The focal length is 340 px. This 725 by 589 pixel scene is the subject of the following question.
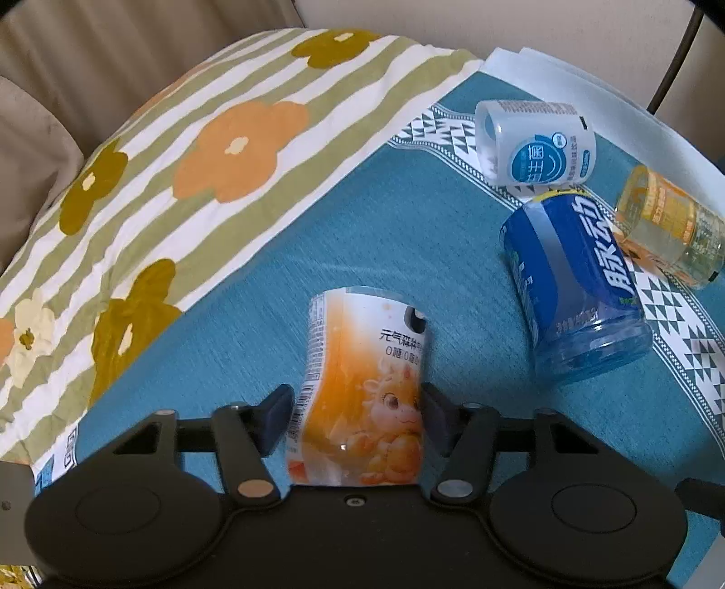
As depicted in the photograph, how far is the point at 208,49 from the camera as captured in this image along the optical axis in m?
0.838

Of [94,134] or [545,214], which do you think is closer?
[545,214]

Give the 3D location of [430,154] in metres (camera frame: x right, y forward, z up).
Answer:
(0.057, 0.234, 0.122)

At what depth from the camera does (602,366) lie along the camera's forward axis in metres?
0.138

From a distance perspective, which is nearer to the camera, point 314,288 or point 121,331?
point 314,288

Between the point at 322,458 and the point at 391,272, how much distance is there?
0.124m

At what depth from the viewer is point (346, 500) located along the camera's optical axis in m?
0.060

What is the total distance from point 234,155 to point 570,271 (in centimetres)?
59.2

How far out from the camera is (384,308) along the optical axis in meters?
0.138

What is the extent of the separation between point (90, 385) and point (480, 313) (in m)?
0.606

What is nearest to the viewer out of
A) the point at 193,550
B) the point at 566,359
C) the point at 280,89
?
the point at 193,550

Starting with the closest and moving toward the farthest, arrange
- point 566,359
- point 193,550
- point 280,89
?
point 193,550
point 566,359
point 280,89

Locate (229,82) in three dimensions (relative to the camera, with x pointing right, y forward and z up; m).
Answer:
(-0.315, 0.653, 0.578)

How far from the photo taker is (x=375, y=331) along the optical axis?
13.4 cm

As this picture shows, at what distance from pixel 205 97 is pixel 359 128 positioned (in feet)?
1.517

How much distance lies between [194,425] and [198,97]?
869 mm

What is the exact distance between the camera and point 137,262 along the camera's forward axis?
0.506 meters

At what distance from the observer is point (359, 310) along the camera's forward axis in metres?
0.137

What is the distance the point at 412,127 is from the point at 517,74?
13.5 centimetres

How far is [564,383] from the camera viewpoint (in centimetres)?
16.1

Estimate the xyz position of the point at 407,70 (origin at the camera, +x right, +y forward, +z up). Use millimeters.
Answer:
(95, 493, 444)

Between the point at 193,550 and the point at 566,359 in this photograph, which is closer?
the point at 193,550

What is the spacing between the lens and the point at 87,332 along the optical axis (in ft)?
1.610
